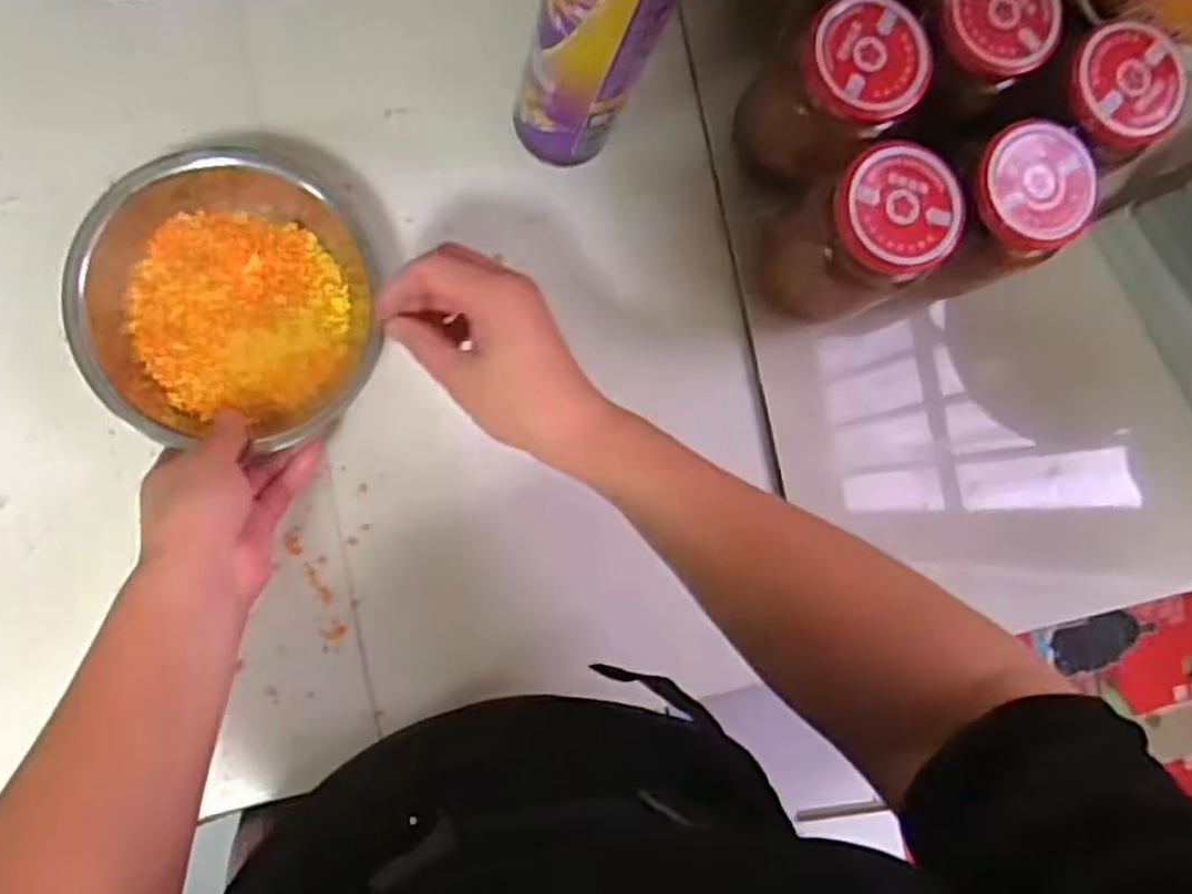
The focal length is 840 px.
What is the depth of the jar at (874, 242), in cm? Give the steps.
Edges: (768, 305), (952, 172)
True size ≈ 13.8 cm
Size in the image = √((952 - 768)² + (305 - 172)²) = 227 px
Distance from the camera = focal length × true size / size in the image = 840 × 13.8 / 227 = 51.1 cm
